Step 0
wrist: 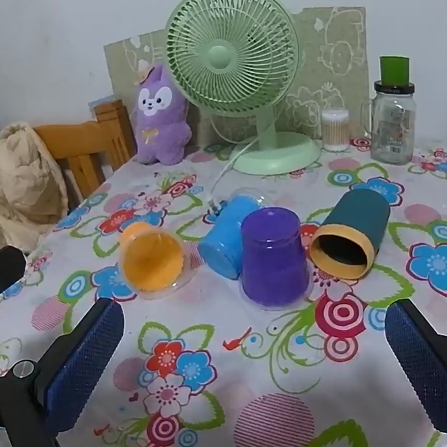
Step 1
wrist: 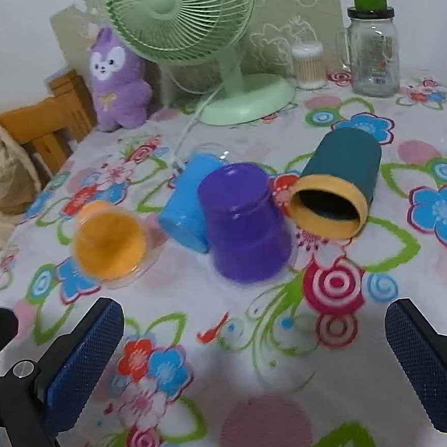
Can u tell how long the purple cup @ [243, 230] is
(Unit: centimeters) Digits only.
9.4
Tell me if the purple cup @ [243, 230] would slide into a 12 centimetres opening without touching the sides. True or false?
true
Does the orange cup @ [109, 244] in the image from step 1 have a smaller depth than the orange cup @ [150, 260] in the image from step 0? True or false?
true
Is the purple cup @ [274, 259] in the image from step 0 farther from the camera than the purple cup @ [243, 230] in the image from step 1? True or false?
true
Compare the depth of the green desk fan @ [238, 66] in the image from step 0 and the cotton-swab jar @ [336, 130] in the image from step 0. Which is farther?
cotton-swab jar
